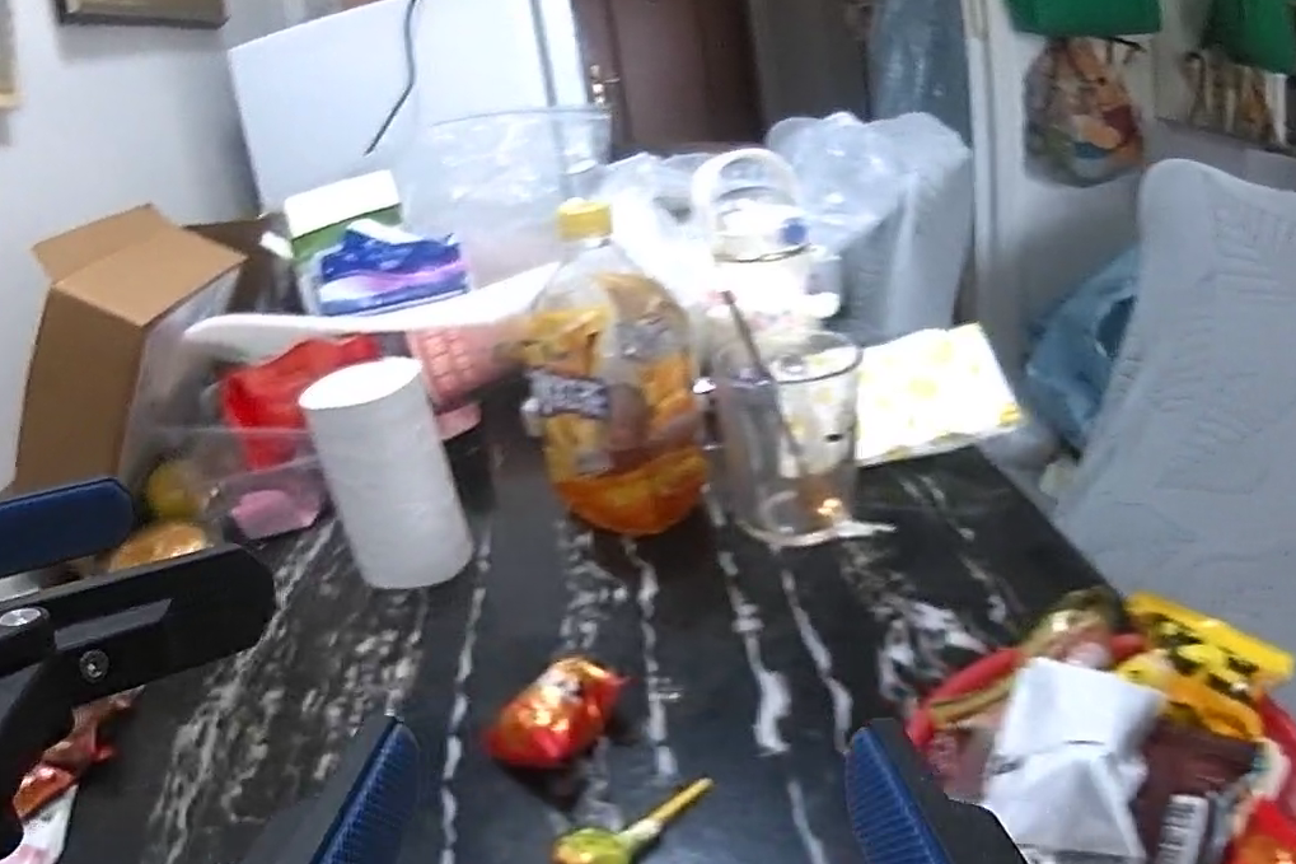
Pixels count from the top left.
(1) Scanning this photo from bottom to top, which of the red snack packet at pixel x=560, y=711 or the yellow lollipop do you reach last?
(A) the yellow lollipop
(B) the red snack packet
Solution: (B) the red snack packet
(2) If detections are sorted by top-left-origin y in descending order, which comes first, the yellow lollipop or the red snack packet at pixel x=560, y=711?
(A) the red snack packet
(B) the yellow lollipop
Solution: (B) the yellow lollipop
